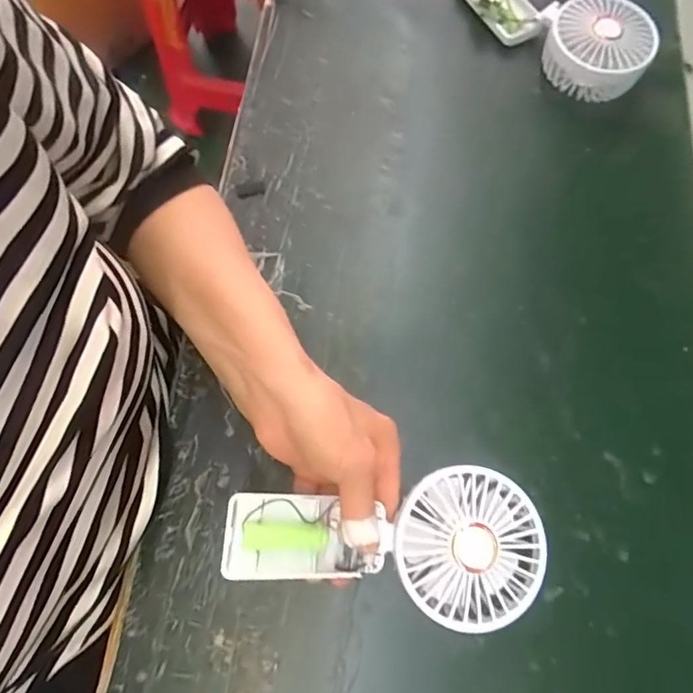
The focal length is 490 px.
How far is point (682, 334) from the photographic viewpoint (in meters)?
0.354

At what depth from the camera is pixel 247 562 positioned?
27.6 cm

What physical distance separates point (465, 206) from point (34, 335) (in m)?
0.313

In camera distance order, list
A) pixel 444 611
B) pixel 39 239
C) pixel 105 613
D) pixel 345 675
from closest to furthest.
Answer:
pixel 39 239
pixel 444 611
pixel 345 675
pixel 105 613

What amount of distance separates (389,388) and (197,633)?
19.4 centimetres

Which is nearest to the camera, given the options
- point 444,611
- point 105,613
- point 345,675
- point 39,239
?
point 39,239

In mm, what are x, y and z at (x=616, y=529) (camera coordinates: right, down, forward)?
(180, 121, 320)

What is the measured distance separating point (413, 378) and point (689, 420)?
197 mm

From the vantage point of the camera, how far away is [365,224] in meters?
0.384

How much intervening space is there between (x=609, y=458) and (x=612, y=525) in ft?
0.142

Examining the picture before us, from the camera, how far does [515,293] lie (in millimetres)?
371

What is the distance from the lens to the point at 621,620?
0.992 ft

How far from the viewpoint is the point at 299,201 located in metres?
0.392

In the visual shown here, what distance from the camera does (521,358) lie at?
1.156 ft

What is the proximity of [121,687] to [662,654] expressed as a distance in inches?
12.86

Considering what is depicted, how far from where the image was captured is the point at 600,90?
1.340 ft

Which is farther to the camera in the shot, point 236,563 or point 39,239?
point 236,563

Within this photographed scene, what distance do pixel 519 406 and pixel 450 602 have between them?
13.9cm

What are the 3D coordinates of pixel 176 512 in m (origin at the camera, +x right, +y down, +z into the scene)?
(-0.111, 0.109, 0.329)

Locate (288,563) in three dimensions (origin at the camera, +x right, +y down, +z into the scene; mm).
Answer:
(-32, 122, 280)

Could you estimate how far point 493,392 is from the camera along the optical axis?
343 millimetres

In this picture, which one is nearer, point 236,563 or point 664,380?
point 236,563

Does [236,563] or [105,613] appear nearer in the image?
[236,563]
